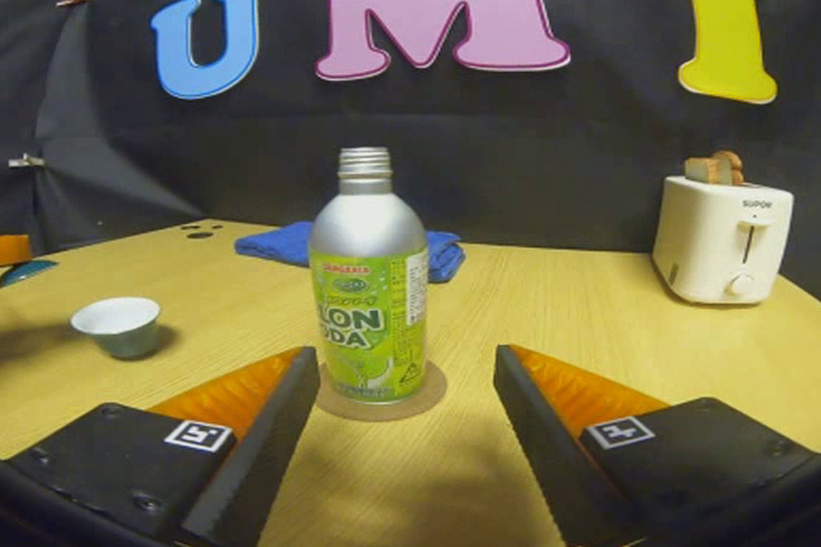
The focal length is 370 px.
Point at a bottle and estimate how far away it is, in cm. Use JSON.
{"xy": [367, 248], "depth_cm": 17.2}
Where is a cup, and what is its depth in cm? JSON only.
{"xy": [111, 314], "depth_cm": 23.0}
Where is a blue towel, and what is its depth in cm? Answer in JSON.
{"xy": [276, 245], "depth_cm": 49.8}
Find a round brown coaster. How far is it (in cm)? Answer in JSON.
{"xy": [340, 407], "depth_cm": 20.0}
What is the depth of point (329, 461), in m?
0.15
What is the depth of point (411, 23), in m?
0.43
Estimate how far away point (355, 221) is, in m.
0.17
